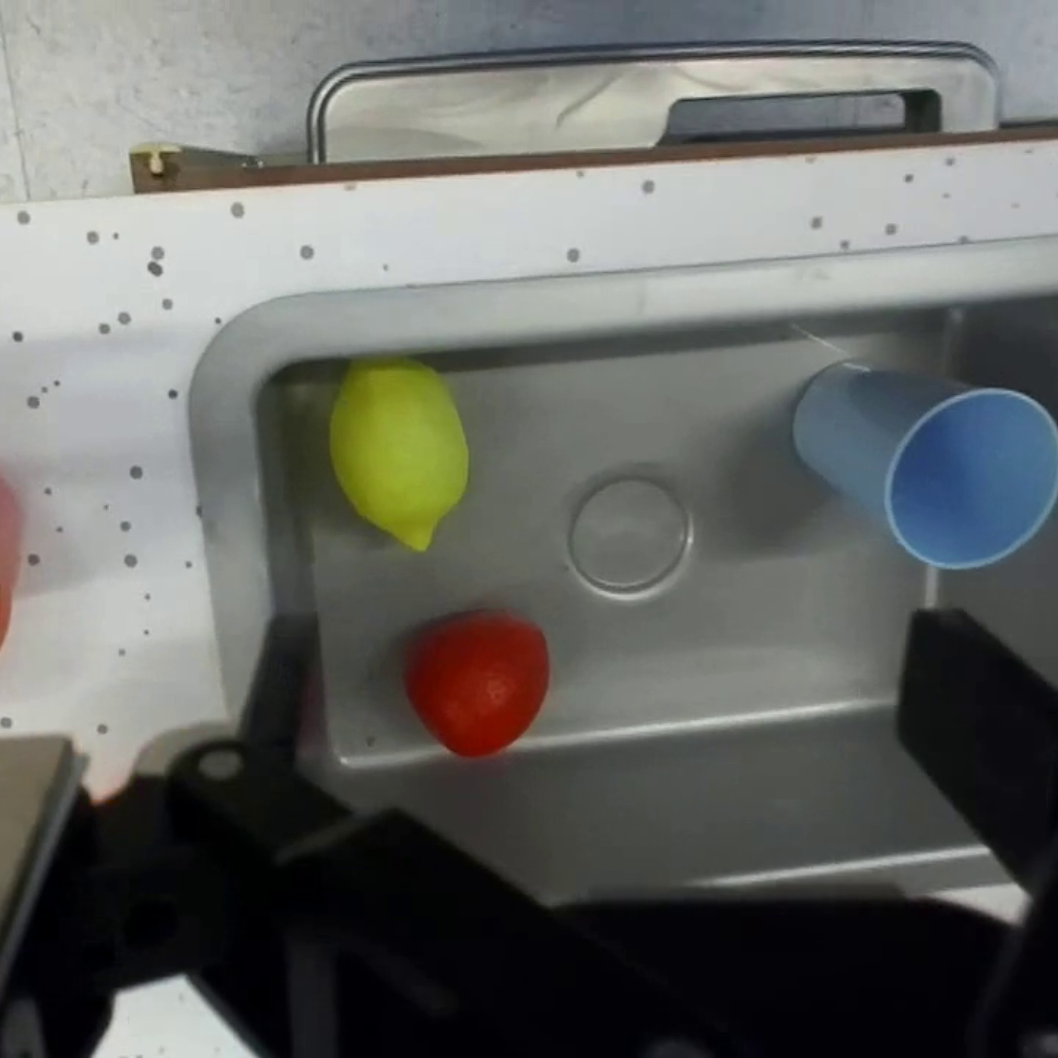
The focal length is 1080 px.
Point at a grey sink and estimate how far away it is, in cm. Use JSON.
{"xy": [728, 617], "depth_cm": 35.3}
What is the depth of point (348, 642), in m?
0.337
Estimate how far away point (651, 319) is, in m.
0.258
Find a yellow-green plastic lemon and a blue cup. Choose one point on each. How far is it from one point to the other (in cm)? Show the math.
Yellow-green plastic lemon: at (400, 448), depth ≈ 28.2 cm
Blue cup: at (927, 465), depth ≈ 29.5 cm
Gap in the image plane ≈ 14.4 cm
Depth gap = 29.5 - 28.2 = 1.3 cm
Distance = √(gap in the image plane² + depth gap²) = √(14.4² + 1.3²) = 14.5 cm
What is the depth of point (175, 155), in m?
0.252
